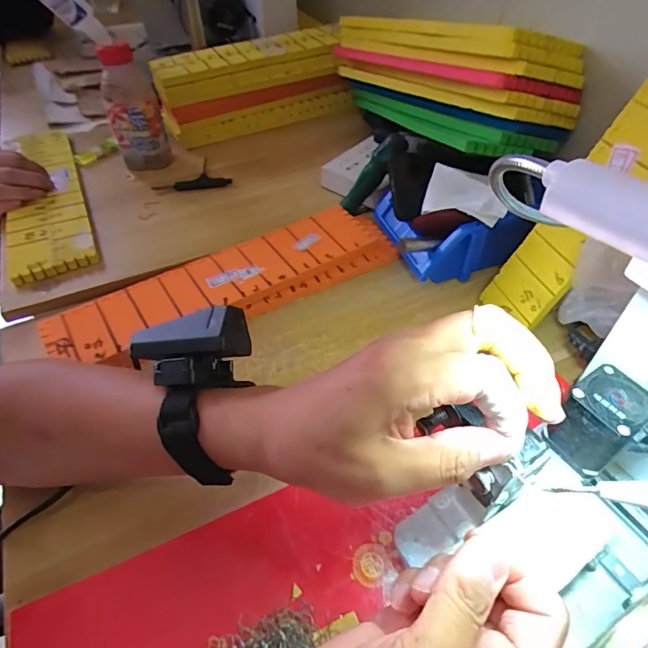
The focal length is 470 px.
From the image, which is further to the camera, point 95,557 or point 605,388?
point 95,557

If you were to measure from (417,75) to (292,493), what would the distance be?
528mm

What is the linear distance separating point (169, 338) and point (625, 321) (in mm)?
284

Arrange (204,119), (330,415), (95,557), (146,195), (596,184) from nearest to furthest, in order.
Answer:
(596,184) → (330,415) → (95,557) → (146,195) → (204,119)

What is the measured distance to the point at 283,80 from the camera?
75.6cm

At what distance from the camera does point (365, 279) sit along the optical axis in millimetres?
530

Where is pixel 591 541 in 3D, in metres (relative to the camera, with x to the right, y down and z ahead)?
(0.169, 0.137, 0.298)

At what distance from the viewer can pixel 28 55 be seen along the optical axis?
1.098 meters

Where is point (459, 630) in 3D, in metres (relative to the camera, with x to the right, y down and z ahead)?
(0.052, 0.118, 0.182)

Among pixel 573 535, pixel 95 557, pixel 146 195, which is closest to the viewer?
pixel 573 535

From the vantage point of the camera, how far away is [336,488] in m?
0.223

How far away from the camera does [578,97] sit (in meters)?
0.483

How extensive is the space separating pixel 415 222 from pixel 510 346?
0.284 metres

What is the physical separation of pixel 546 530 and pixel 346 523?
0.442 feet

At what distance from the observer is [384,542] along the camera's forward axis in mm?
348

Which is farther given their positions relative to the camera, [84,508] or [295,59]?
[295,59]

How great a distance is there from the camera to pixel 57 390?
31.4 cm

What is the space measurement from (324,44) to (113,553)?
29.35 inches

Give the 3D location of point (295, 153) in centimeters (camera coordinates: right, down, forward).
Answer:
(-4.4, -26.8, 73.6)

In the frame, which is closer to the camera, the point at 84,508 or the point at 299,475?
the point at 299,475

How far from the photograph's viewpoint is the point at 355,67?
711mm

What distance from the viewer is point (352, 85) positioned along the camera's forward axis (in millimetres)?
760

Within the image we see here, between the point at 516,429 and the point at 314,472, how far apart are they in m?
0.096
